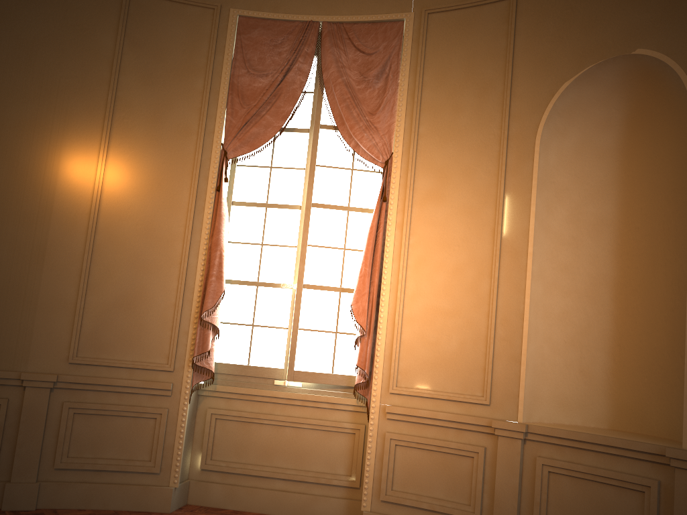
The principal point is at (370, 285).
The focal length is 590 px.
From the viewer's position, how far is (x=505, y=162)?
3937 mm

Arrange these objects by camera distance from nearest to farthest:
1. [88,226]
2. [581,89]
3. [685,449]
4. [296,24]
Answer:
[685,449] < [581,89] < [88,226] < [296,24]

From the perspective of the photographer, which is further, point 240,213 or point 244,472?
point 240,213

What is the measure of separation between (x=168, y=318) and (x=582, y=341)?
287 cm

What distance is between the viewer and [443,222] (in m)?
4.11

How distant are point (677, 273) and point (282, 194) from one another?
2.83 metres

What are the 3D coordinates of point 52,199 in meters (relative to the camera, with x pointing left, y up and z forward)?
(2.22, 0.60, 4.16)

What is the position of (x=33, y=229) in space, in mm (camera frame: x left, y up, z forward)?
(2321, 381, 4096)

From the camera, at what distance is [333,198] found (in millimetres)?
4522

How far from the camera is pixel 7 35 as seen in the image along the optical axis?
13.4 feet

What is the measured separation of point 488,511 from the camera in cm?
367

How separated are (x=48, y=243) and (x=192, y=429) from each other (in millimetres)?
1673

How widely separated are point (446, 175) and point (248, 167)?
1.61 m

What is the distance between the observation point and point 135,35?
4.44 meters

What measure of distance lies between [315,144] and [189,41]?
124 cm

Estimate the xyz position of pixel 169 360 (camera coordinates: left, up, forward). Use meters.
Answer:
(1.44, -0.54, 4.25)

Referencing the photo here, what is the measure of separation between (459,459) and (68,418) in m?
2.66

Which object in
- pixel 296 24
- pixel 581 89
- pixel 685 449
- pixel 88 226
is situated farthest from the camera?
pixel 296 24

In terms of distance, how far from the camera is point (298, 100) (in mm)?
4543

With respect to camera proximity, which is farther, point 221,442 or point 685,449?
point 221,442

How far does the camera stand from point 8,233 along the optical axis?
4.03 meters

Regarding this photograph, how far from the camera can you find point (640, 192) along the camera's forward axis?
151 inches

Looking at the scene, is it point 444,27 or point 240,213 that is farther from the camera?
point 240,213
